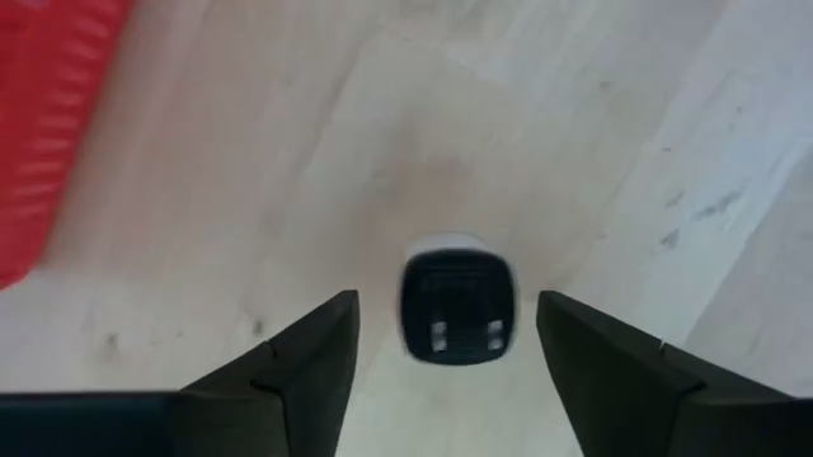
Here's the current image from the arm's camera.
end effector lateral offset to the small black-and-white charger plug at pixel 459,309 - right: 3 mm
